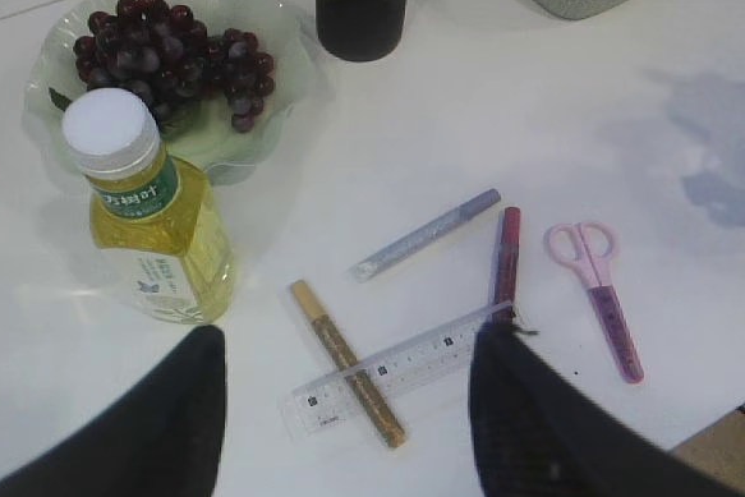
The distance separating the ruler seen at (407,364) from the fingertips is 32.8 cm.
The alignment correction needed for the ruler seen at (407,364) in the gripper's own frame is 4.4 cm to the right and 19.0 cm down.
